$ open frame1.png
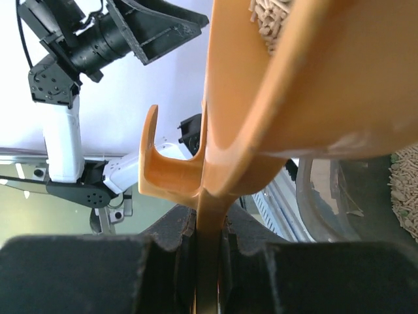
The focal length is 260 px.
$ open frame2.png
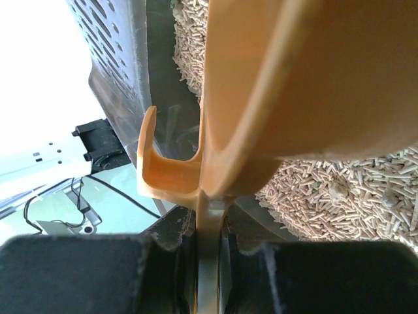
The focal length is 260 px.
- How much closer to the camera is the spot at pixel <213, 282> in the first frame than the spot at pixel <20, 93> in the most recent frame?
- 20.4 in.
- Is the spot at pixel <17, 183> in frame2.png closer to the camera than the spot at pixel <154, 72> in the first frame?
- Yes.
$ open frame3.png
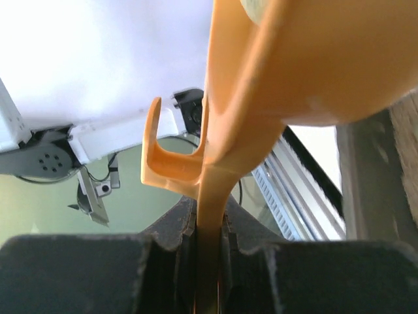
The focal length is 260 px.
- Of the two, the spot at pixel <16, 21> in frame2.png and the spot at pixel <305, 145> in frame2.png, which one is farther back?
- The spot at pixel <16, 21> in frame2.png.
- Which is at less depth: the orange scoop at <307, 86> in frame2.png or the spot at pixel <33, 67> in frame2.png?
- The orange scoop at <307, 86> in frame2.png.
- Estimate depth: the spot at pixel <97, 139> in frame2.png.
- Approx. 16.6 in.
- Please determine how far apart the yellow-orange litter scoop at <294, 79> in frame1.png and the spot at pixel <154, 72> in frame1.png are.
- Approx. 30.0 in.
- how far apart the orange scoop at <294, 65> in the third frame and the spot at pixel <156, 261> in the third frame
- Approx. 2.0 in.
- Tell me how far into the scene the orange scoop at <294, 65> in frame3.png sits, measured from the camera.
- Approx. 2.4 in.
